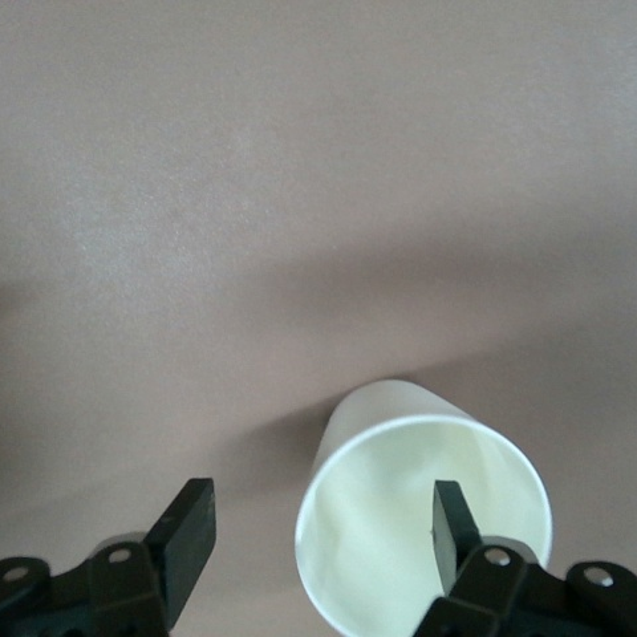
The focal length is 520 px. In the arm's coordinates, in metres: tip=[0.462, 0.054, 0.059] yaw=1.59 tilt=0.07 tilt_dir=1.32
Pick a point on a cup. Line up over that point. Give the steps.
Cup: at (396, 438)
Where the gripper would land: (322, 518)
Offset right in the picture: about 0.033 m
Offset up in the picture: about 0.003 m
Picture right, in the arm's axes = (cos(yaw), sin(yaw)) = (cos(1.59), sin(1.59)) = (-0.019, 1.000)
Picture up, in the arm's axes = (-sin(yaw), cos(yaw)) = (-1.000, -0.019)
Move = offset right * picture right + offset up * picture up = 0.033 * (-0.019, 1.000) + 0.003 * (-1.000, -0.019) = (-0.004, 0.033) m
Target = tip + move = (0.462, 0.054) + (-0.004, 0.033) = (0.458, 0.087) m
Length of the move = sqrt((-0.004)^2 + 0.033^2) = 0.033 m
Lined up before the move (within 0.02 m)? 0.033 >= 0.02, so no
